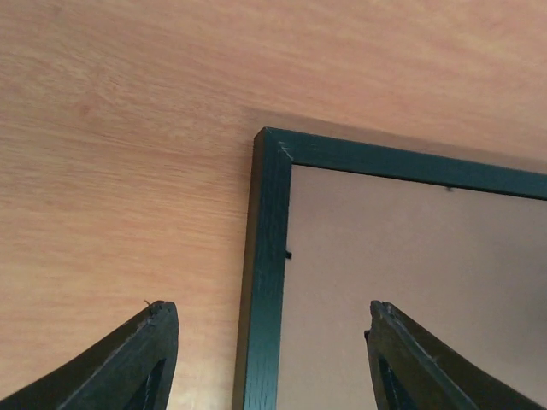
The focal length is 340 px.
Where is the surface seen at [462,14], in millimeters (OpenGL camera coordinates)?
(160, 157, -277)

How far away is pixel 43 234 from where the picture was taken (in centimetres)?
17.5

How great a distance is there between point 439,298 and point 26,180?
259mm

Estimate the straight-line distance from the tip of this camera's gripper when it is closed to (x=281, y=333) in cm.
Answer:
10.3

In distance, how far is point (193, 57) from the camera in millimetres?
208

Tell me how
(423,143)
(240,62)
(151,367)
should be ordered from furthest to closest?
(423,143) > (240,62) > (151,367)

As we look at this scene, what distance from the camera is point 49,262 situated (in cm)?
17.5

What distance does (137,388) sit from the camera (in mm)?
74

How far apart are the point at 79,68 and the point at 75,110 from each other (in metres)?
0.025

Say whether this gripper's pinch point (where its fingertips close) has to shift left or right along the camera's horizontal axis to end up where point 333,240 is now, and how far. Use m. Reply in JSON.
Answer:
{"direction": "right", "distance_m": 0.038}

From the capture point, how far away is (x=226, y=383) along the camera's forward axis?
0.196m

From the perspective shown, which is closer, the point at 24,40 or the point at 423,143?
the point at 24,40

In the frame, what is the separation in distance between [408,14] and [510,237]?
18.7 cm

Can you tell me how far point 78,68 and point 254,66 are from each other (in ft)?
0.341

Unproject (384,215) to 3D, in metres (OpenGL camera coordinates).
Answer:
(0.073, -0.009, -0.216)

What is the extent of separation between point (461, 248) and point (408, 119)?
0.102 m

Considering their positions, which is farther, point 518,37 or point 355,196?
point 518,37

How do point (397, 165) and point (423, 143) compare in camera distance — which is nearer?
point (397, 165)

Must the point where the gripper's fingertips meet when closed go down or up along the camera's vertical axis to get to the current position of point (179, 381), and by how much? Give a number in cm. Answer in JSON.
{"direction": "down", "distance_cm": 6.8}

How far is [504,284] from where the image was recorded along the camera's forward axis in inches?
9.43

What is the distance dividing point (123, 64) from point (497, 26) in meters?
0.305

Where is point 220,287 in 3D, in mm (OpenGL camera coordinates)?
(-30, -51, -200)

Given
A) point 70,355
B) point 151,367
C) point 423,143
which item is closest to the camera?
point 151,367

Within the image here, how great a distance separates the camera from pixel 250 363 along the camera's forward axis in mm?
177

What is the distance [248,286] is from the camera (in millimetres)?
189

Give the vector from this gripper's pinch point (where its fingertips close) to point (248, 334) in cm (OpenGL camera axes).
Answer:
(-1.3, -3.7, -8.4)

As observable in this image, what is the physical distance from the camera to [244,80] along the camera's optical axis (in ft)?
0.709
